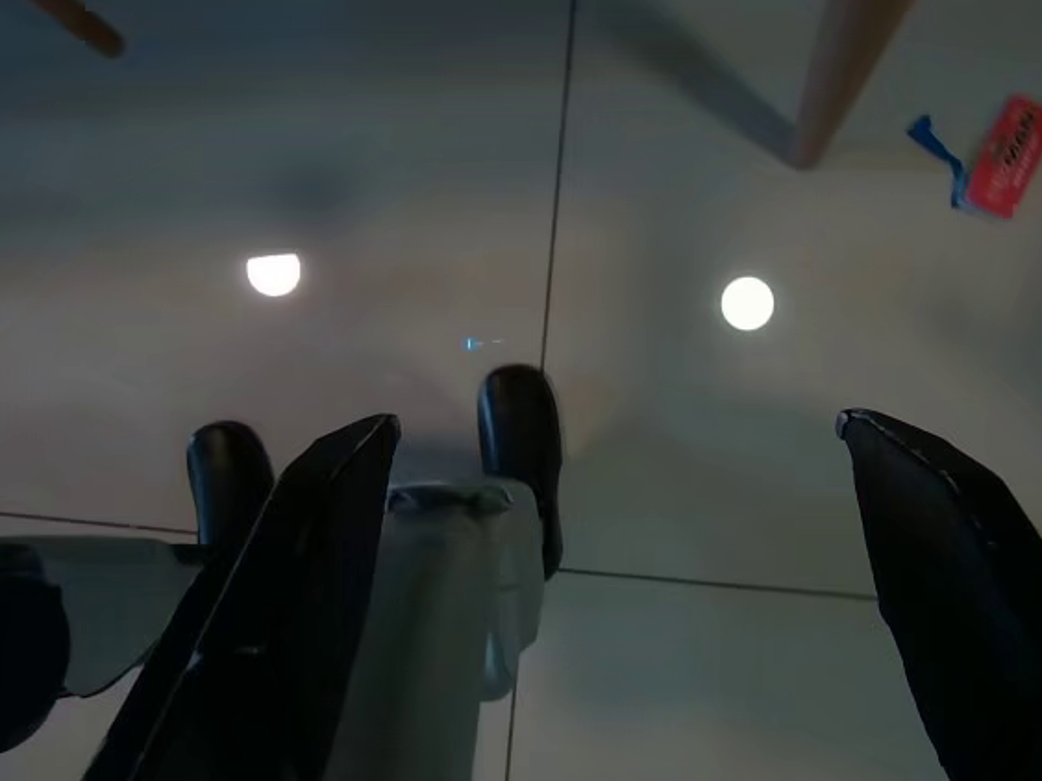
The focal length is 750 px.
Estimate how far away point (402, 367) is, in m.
0.677
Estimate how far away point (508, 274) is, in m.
0.665
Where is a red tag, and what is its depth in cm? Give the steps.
Position in the image: (1017, 141)
Endpoints: (982, 209), (1037, 104)
Size in the image = sqrt((1037 - 982)^2 + (209 - 104)^2) = 119 px
Actual size: about 9.7 cm
Distance from the camera = focal length * actual size / size in the image = 750 * 9.7 / 119 = 61.1 cm
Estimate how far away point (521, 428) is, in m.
0.645
